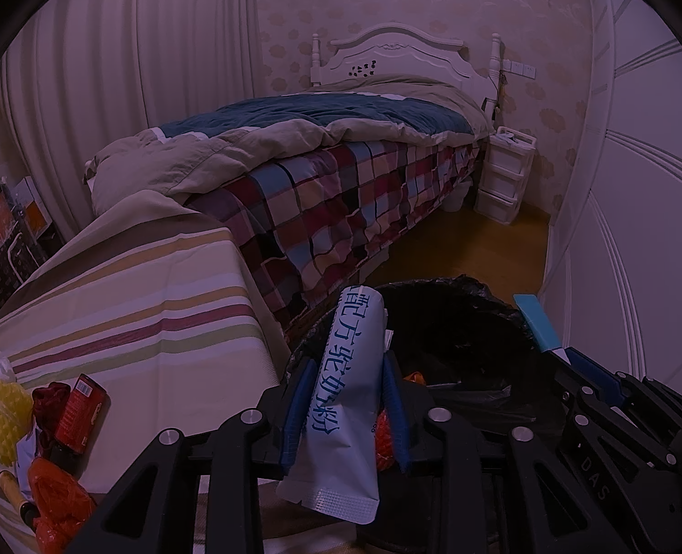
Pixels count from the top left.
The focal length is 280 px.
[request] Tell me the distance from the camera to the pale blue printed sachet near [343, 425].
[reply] 8.5 cm
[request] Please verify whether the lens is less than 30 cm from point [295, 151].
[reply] no
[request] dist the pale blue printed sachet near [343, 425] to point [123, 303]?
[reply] 21.8 cm
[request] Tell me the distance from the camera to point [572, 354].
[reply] 12.2 cm
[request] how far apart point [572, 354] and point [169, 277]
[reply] 30.7 cm
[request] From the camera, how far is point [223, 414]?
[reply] 12.4 cm
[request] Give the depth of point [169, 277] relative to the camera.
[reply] 21.0 cm
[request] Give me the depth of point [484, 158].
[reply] 141.0 cm
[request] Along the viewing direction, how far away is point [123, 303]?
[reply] 18.7 cm
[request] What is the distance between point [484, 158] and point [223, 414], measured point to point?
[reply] 176.5 cm
